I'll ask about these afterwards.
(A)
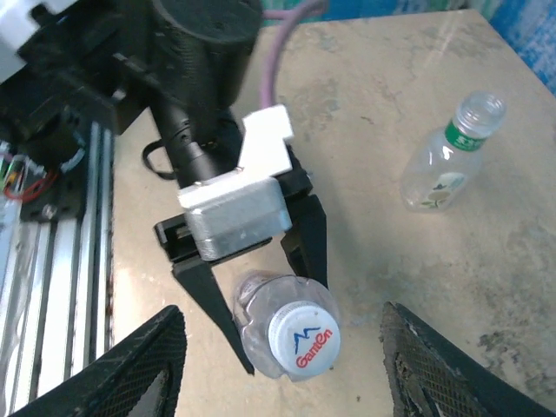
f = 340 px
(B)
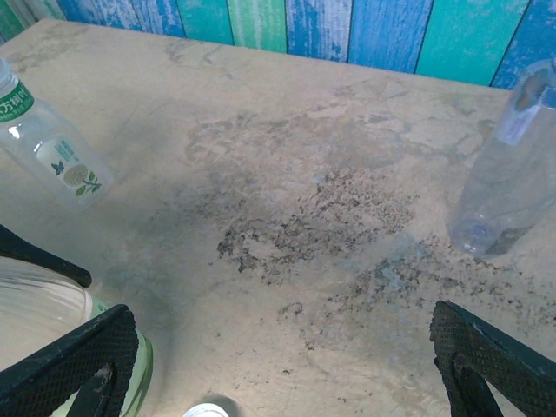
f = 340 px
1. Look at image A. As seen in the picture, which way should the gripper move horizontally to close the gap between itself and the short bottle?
Right.
